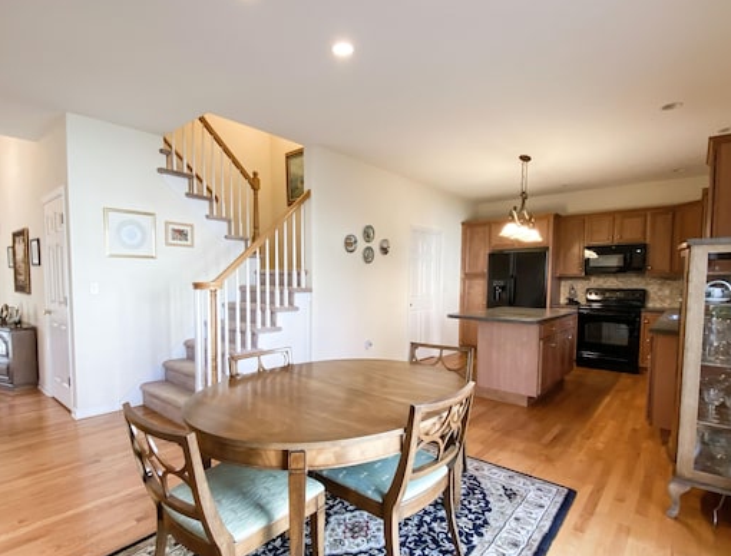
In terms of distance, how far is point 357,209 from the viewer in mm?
4677

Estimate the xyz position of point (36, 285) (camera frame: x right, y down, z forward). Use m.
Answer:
(-3.72, 0.10, 4.27)

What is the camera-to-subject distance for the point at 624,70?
262 centimetres

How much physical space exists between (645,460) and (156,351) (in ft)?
14.2

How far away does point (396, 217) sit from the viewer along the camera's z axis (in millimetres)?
5286

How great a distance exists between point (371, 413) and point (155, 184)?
11.6ft

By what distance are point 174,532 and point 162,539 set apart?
17cm

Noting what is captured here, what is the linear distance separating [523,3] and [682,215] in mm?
4526

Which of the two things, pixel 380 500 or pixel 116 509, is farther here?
pixel 116 509

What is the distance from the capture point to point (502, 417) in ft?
11.2

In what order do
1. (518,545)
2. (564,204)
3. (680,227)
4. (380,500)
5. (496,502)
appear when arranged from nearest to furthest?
(380,500), (518,545), (496,502), (680,227), (564,204)

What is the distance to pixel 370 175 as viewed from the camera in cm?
485

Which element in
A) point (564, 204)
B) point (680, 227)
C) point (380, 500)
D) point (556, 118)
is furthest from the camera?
point (564, 204)

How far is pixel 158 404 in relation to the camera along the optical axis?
3.47m

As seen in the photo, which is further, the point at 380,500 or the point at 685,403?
the point at 685,403

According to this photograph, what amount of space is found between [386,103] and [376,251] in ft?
6.87

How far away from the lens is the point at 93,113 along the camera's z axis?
340 cm

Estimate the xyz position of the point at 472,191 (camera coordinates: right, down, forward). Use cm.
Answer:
(173, -138, 622)

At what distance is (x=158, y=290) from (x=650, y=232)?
620 cm

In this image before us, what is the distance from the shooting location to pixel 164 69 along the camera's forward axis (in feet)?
8.68

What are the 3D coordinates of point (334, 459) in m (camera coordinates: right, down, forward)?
(-0.11, 0.62, 1.27)

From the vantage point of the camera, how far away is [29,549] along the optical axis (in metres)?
1.71

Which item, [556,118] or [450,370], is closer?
[450,370]
